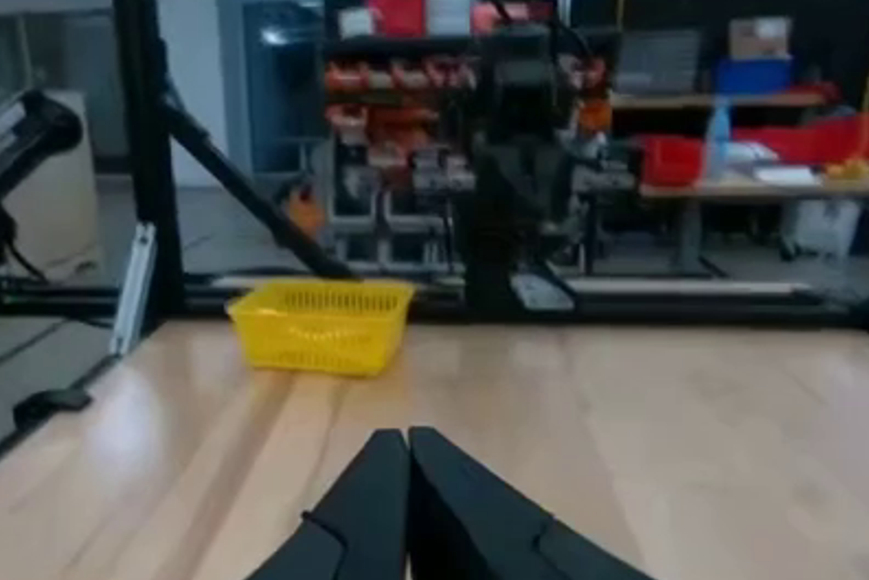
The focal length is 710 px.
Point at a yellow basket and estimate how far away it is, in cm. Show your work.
Position in the image: (317, 324)
Edges: (235, 324), (402, 329)
Apparent size = sqrt((402 - 235)**2 + (329 - 324)**2) = 167 px
True size ~ 15.0 cm
Depth = focal length * true size / apparent size = 710 * 15.0 / 167 = 63.8 cm
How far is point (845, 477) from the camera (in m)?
0.44
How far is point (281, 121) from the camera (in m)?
4.85
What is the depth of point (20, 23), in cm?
451.0
